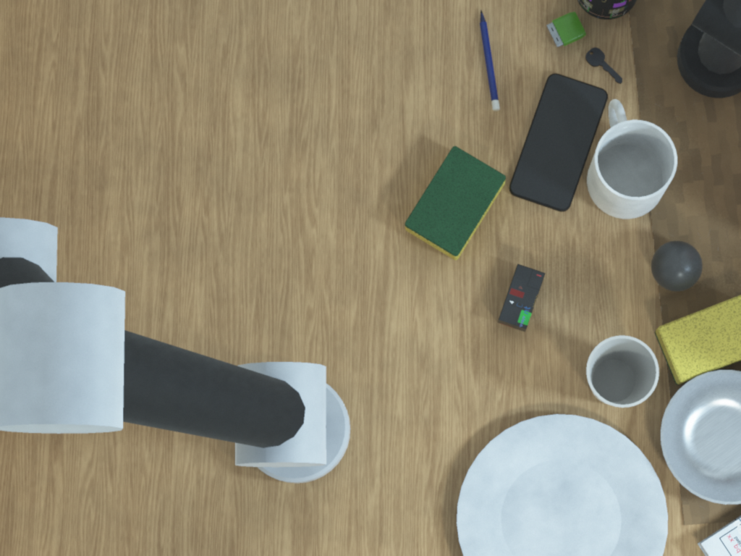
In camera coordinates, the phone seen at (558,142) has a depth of 6.4 ft.
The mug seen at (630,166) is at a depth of 6.4 ft.
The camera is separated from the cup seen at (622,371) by 6.3 ft.
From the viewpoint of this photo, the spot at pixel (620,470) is 6.2 ft away.
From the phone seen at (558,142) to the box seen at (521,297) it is 0.6 ft.
